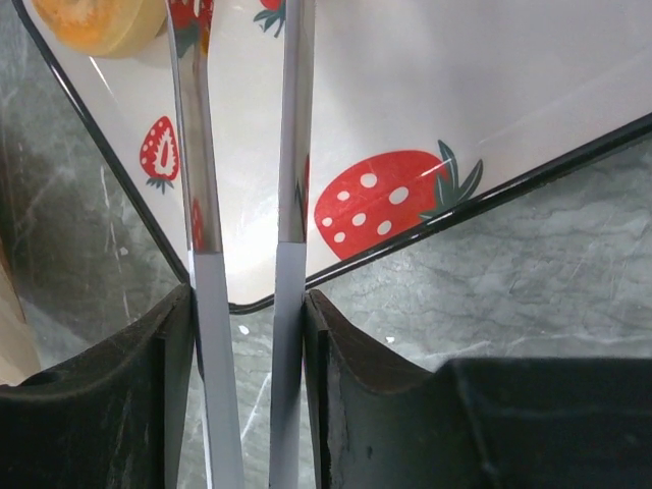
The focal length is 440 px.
**Looking at this image, would you say the strawberry-print tray near (478, 94) sits more than 20 cm from the gripper's fingertips in a direct line? (yes/no)**
no

**To end up at the rough tan bun, should the strawberry-print tray near (478, 94) be nudged left or right?**
left

**If the gripper travels 6 cm the way it's pointing, do its fingertips stop short of the point level with the rough tan bun? (yes/no)**
yes

